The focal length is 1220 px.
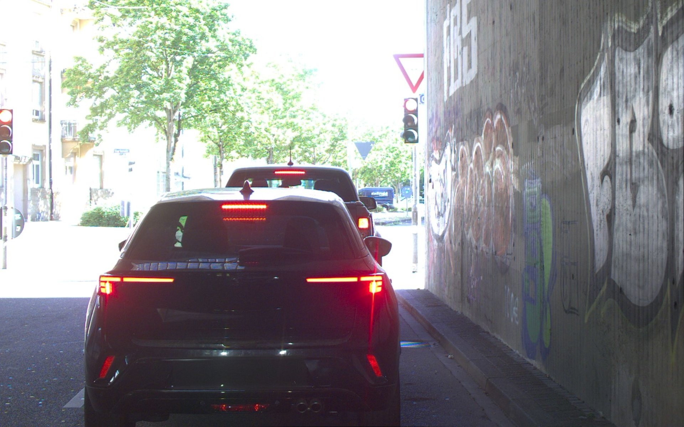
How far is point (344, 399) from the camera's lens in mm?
6437

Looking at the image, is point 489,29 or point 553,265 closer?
point 553,265

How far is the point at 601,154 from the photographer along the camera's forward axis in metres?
7.83

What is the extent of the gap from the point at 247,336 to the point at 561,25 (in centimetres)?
396

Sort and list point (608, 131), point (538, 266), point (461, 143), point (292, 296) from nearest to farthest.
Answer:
point (292, 296)
point (608, 131)
point (538, 266)
point (461, 143)

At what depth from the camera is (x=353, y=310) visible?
6.43 meters

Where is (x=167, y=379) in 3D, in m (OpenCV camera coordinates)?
(-0.91, 0.89, 6.43)

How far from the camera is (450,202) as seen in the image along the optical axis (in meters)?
16.2

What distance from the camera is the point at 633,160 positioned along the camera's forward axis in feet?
23.5

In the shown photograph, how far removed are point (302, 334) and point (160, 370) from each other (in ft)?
2.59

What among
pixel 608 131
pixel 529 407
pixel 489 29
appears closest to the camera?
pixel 608 131

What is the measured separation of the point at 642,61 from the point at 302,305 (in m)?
2.38

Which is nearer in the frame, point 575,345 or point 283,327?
point 283,327

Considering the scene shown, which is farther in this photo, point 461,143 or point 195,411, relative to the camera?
point 461,143

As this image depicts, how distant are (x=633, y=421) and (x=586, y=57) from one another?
8.34 feet

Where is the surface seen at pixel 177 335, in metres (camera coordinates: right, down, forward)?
(-0.85, 0.66, 6.40)

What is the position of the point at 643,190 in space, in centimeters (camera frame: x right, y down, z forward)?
(171, -10, 688)

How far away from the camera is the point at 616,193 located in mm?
7526

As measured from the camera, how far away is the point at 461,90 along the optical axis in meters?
14.8

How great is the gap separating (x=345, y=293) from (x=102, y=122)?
55.6 meters

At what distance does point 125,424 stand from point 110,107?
2176 inches

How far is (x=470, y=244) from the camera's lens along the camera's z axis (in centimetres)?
1414

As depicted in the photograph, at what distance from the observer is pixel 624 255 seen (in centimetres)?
728
